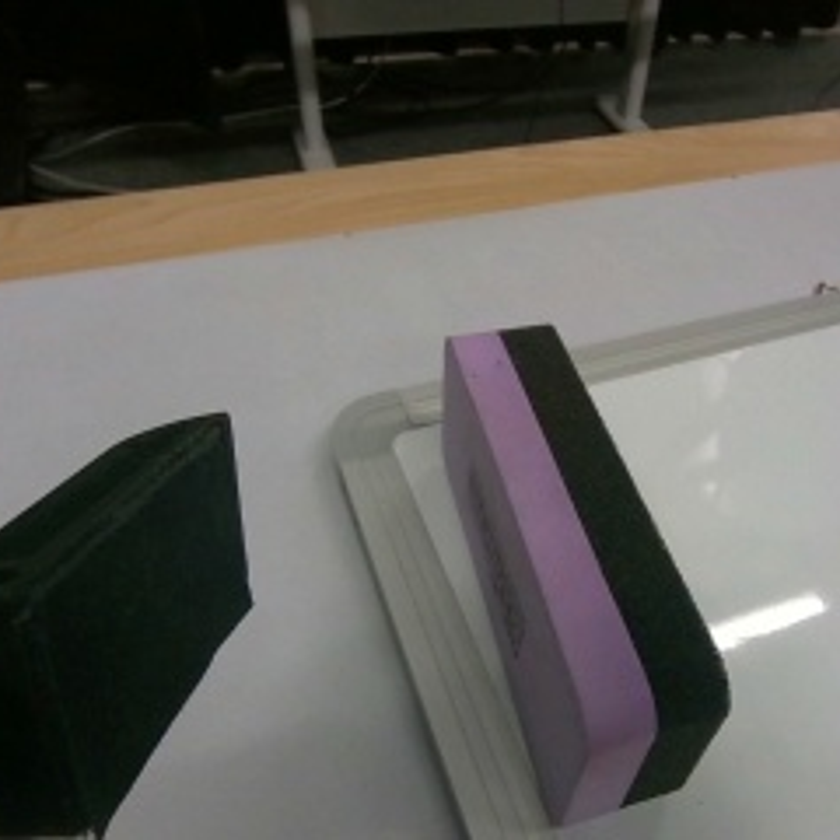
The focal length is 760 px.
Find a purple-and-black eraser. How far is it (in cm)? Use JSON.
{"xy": [617, 673], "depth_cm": 13.1}
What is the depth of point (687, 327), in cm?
28.1
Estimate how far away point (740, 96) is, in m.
2.150
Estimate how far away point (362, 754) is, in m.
0.175
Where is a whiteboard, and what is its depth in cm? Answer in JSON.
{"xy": [792, 435], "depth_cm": 24.7}
